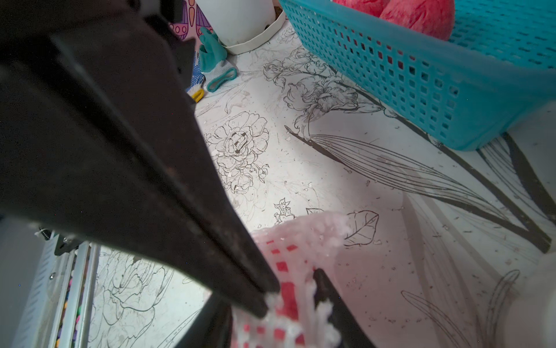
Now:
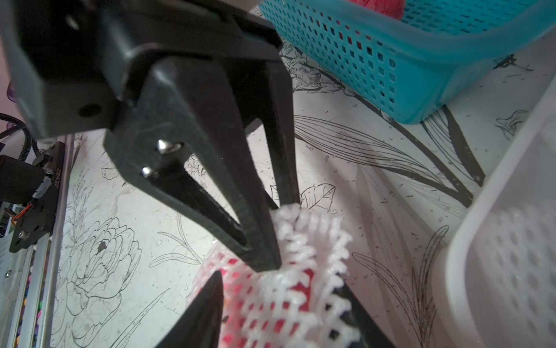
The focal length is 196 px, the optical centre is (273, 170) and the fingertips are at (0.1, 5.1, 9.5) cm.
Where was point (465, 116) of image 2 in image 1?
[531, 144]
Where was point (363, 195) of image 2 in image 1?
[411, 226]
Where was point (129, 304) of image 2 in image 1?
[162, 320]
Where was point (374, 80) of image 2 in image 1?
[425, 104]
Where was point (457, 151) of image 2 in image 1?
[523, 184]
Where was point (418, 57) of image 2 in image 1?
[488, 88]
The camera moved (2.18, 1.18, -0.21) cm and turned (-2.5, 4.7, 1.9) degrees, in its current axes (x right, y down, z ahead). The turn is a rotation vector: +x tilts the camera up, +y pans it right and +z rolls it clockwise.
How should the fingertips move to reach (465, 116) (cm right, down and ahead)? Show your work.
In image 1: (531, 144)
Lens distortion: small
Corrected for the turn = (531, 144) rotated by (2.5, -4.7, -1.9) degrees = (492, 131)
Shift in x = 492 - 465 = 27 px
Pixels from centre = 492 - 273 = 219 px
Depth = (focal length * move right - pixels from centre * move ahead) / shift = (196 * 2.18 - 219 * (-0.21)) / 27 = (427.28 - (-45.99)) / 27 = 473.27 / 27 = 17.5 cm
Right of the camera ~ 17.2 cm
Down from the camera ~ -4.5 cm
Offset = (right, down, depth) - fingertips = (17.2, -4.5, 17.5) - (0.1, 5.1, 9.5) = (17.1, -9.6, 8.0) cm
If I closed now, would that point be between the fingertips? no
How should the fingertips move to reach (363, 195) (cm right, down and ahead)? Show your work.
In image 1: (411, 226)
Lens distortion: small
Corrected for the turn = (411, 226) rotated by (2.5, -4.7, -1.9) degrees = (388, 210)
Shift in x = 388 - 363 = 25 px
Pixels from centre = 388 - 273 = 115 px
Depth = (focal length * move right - pixels from centre * move ahead) / shift = (196 * 2.18 - 115 * (-0.21)) / 25 = (427.28 - (-24.15)) / 25 = 451.43 / 25 = 18.1 cm
Right of the camera ~ 8.3 cm
Down from the camera ~ 2.1 cm
Offset = (right, down, depth) - fingertips = (8.3, 2.1, 18.1) - (0.1, 5.1, 9.5) = (8.2, -3.0, 8.6) cm
If I closed now, would that point be between the fingertips? no
